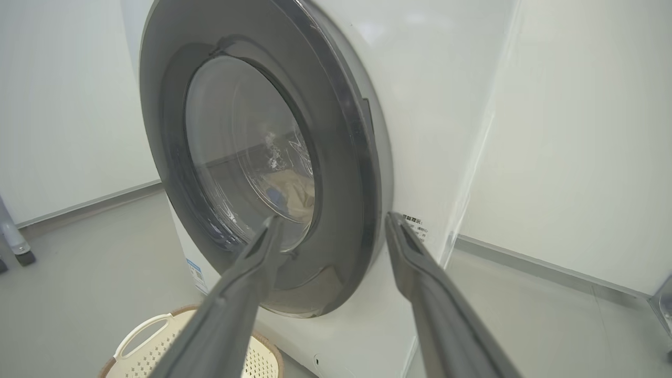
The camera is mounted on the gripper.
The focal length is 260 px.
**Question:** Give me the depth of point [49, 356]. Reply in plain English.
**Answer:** The distance between the lens and point [49, 356] is 546mm.

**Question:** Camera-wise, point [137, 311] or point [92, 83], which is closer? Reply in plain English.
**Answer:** Point [137, 311] and point [92, 83] differ in depth, and the closer of them is point [137, 311].

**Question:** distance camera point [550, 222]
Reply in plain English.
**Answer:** The image puts point [550, 222] at a depth of 753mm.

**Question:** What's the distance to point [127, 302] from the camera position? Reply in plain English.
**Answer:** The range from the camera to point [127, 302] is 699mm.

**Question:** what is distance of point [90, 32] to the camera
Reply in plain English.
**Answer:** In this image, the depth of point [90, 32] is roughly 855mm.

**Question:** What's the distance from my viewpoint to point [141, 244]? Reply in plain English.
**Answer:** Looking through the camera, point [141, 244] is about 909mm away.

